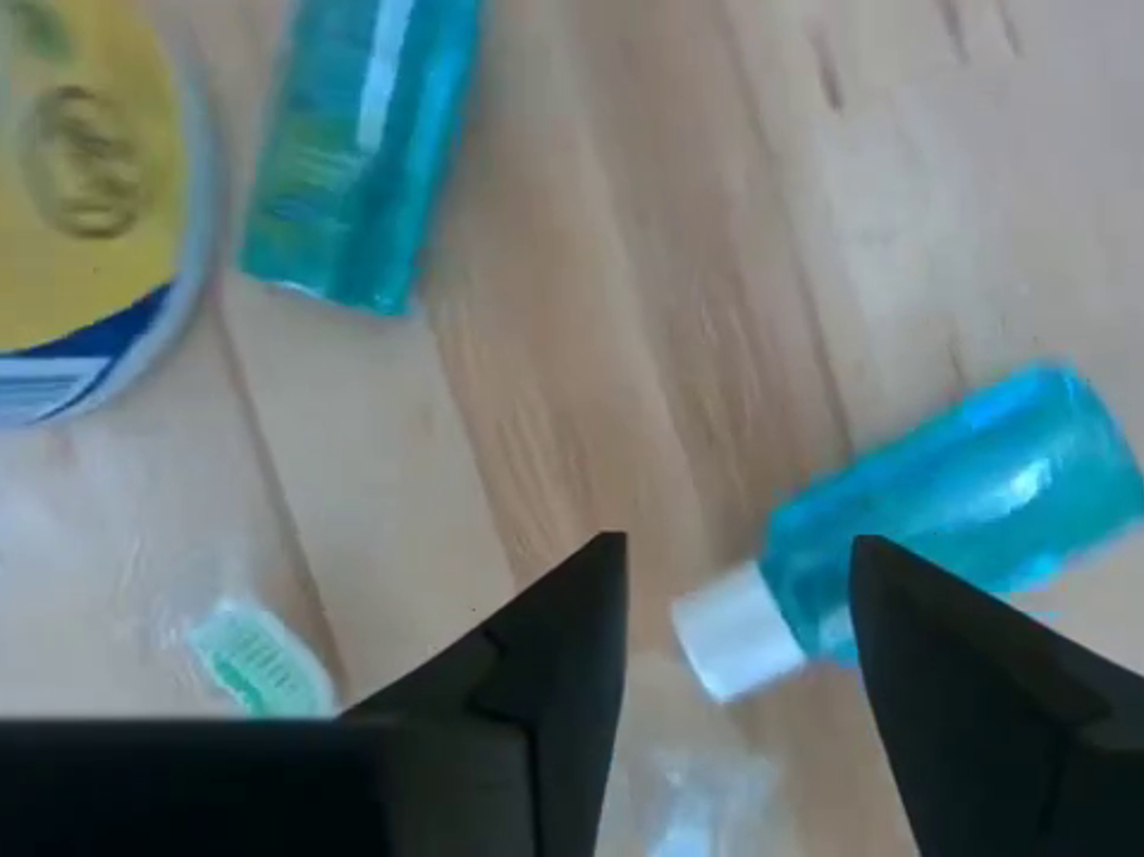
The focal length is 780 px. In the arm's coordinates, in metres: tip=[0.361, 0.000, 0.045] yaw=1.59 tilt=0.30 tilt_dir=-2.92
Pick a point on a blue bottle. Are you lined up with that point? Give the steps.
Blue bottle: at (1004, 490)
Spot straight below the gripper: (732, 501)
Gap right in the image ~ 0.050 m
Gap up in the image ~ 0.005 m
Image right, in the arm's axes = (cos(yaw), sin(yaw)) = (cos(1.59), sin(1.59)) = (-0.019, 1.000)
Image up, in the arm's axes = (-sin(yaw), cos(yaw)) = (-1.000, -0.019)
Move = gap right * image right + gap up * image up = 0.050 * (-0.019, 1.000) + 0.005 * (-1.000, -0.019) = (-0.006, 0.050) m
Goal = tip + move = (0.361, 0.000) + (-0.006, 0.050) = (0.355, 0.050) m
Distance to move = sqrt((-0.006)**2 + 0.050**2) = 0.050 m
Lined up (within 0.02 m)? 0.050 >= 0.02, so no
